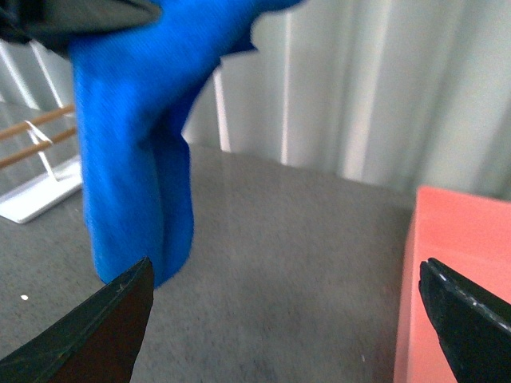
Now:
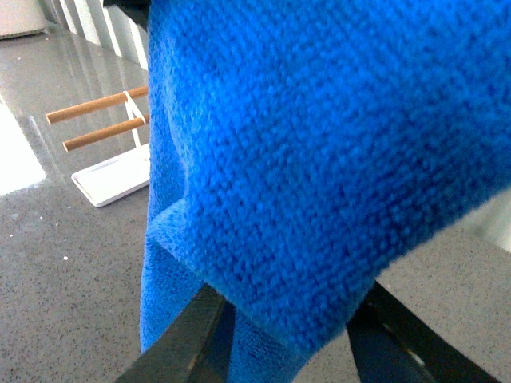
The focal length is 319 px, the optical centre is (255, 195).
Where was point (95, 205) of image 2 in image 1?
[19, 222]
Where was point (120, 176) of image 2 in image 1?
[38, 196]
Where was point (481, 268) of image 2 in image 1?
[329, 193]
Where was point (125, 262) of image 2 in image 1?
[62, 254]
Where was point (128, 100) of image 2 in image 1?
[31, 127]
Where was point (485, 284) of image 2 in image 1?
[331, 201]
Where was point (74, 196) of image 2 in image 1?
out of view
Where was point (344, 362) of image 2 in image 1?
[245, 267]
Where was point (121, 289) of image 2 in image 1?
[64, 271]
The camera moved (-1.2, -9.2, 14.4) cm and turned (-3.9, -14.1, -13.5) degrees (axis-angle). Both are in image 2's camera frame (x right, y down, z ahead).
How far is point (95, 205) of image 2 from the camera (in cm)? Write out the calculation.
Same point in image 1: (19, 222)
Lens distortion: small
Corrected for the turn = (19, 222) rotated by (3.9, 14.1, 13.5) degrees = (125, 158)
Disparity in y = 158 - 205 = -47 px
Pixels from centre = 158 - 195 = -37 px
Depth = (focal length · move down - pixels from centre · move ahead) / disparity = (319 · (-9.2) - (-37) · 14.4) / (-47) = (-2934.8 - (-532.8)) / (-47) = -2402 / (-47) = 51.1 cm
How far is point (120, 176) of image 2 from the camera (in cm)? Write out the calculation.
Same point in image 1: (38, 196)
Lens distortion: small
Corrected for the turn = (38, 196) rotated by (3.9, 14.1, 13.5) degrees = (144, 139)
Disparity in y = 139 - 176 = -37 px
Pixels from centre = 139 - 195 = -56 px
Depth = (focal length · move down - pixels from centre · move ahead) / disparity = (319 · (-9.2) - (-56) · 14.4) / (-37) = (-2934.8 - (-806.4)) / (-37) = -2128.4 / (-37) = 57.5 cm
